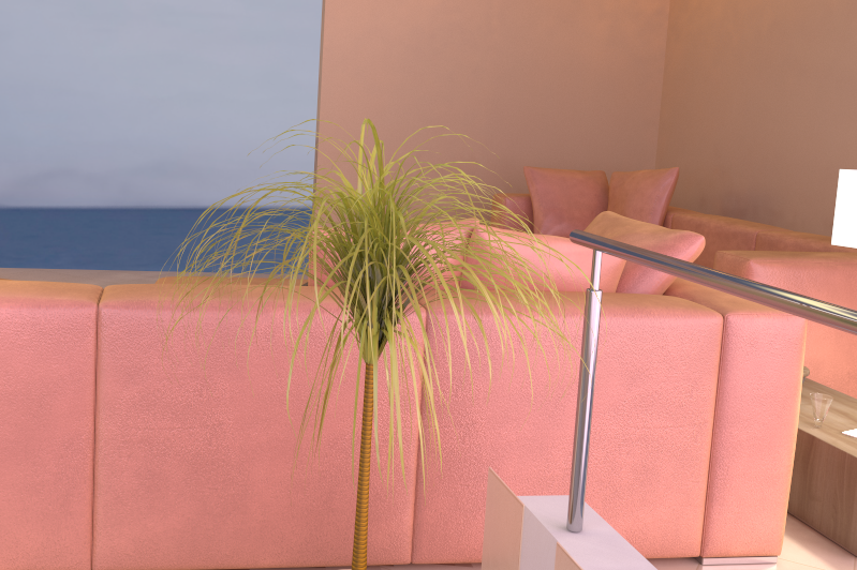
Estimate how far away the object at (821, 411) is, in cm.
273.8
